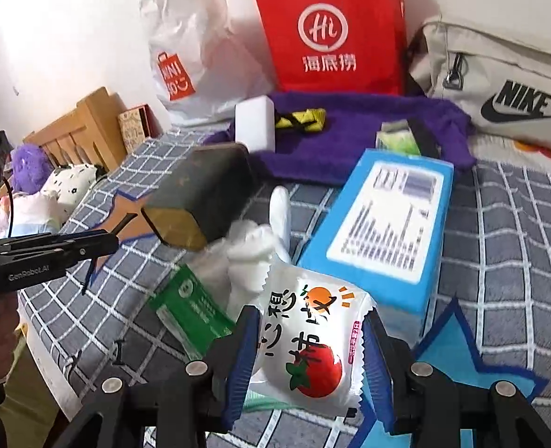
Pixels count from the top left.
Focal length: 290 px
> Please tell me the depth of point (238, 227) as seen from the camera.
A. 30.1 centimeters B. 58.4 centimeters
A
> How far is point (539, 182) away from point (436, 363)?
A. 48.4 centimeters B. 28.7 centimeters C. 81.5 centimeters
B
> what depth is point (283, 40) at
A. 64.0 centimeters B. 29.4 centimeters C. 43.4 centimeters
C
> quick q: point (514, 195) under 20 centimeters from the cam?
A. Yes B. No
B
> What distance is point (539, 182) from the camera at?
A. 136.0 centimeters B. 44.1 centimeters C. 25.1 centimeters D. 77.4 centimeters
C
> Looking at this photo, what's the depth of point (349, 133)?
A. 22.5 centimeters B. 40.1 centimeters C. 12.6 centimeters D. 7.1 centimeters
B
